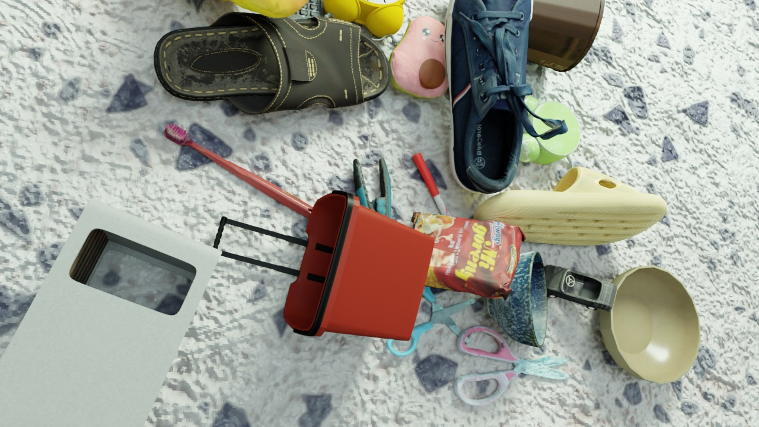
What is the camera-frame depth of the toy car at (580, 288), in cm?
69.9
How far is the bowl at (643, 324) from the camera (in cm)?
73.2
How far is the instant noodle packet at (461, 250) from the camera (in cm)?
62.9
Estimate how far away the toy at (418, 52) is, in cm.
69.8
